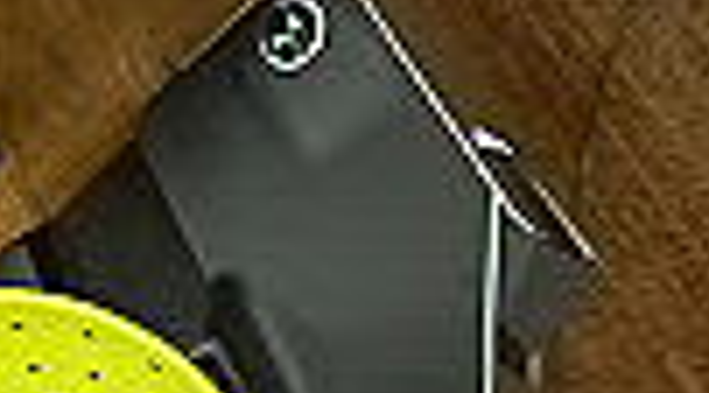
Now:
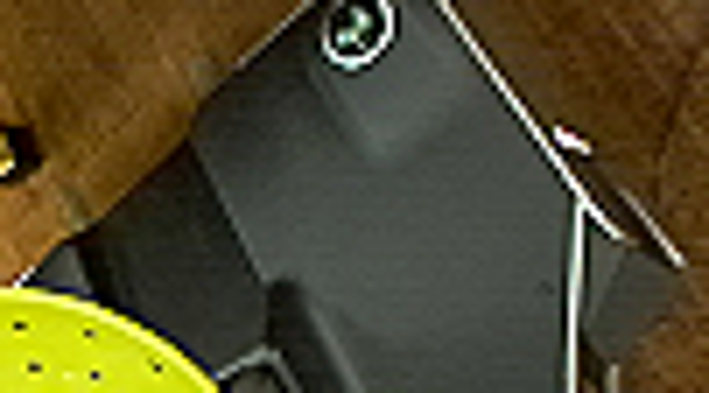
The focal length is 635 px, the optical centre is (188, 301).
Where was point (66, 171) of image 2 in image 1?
[22, 171]
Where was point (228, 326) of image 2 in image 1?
[173, 320]
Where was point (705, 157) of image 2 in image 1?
[621, 158]
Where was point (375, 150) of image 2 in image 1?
[309, 150]
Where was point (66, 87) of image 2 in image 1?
[23, 87]
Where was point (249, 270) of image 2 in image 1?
[193, 264]
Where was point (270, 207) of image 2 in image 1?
[212, 204]
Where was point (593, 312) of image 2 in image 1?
[509, 304]
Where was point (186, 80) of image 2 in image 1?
[136, 80]
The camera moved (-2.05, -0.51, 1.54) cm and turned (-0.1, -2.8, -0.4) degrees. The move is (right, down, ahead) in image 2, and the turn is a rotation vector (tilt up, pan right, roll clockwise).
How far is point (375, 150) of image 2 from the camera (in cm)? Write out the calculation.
Same point in image 1: (309, 150)
Lens distortion: small
With the camera's turn undone = (309, 150) rotated by (0.1, 2.8, 0.4) degrees = (343, 148)
Parallax in x = 343 - 375 = -32 px
Pixels from centre = 343 - 188 = 155 px
Depth = (focal length * move right - pixels from centre * move ahead) / parallax = (635 * (-2.05) - 155 * 1.54) / (-32) = (-1301.75 - 238.7) / (-32) = -1540.45 / (-32) = 48.1 cm
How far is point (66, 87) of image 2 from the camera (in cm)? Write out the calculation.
Same point in image 1: (23, 87)
Lens distortion: small
With the camera's turn undone = (23, 87) rotated by (0.1, 2.8, 0.4) degrees = (57, 87)
Parallax in x = 57 - 66 = -9 px, too small to triangulate
Depth by eye ~ 103.1 cm
